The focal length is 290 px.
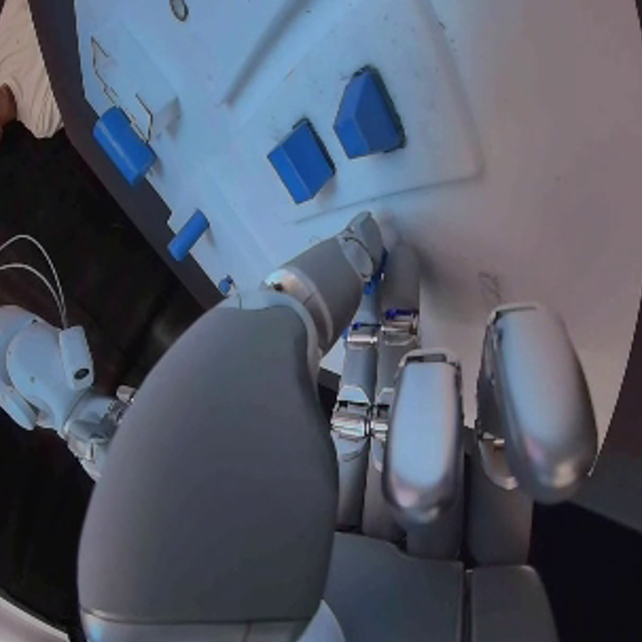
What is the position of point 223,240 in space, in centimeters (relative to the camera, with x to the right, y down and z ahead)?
(-8.3, -5.6, 23.3)

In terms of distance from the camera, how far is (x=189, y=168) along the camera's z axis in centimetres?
20.9

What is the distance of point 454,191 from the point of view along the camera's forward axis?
0.312 ft

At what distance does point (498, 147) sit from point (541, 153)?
13 millimetres

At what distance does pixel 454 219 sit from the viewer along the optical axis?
10.3cm

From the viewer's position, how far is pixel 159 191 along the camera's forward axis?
286mm

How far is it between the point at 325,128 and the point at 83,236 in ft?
3.981

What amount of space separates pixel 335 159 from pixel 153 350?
1249 millimetres

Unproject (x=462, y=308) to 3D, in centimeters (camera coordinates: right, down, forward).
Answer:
(6.8, -0.6, 12.8)

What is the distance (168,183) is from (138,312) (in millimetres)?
1009

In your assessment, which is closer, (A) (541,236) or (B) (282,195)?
(A) (541,236)

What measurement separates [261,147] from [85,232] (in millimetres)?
1165

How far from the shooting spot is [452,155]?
0.266 feet

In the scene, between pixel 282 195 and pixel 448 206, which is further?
pixel 282 195

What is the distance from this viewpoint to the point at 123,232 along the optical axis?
3.142 ft

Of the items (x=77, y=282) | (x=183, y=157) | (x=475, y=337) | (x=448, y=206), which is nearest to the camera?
(x=448, y=206)

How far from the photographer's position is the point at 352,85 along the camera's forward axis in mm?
80

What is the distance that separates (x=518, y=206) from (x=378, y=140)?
50mm

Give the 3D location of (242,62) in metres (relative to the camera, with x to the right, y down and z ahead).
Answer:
(-0.031, -0.088, 0.100)

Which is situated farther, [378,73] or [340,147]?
[340,147]

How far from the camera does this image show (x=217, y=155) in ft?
0.567

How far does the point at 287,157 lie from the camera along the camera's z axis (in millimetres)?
103

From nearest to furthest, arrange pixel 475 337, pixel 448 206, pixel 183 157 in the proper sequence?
pixel 448 206
pixel 475 337
pixel 183 157
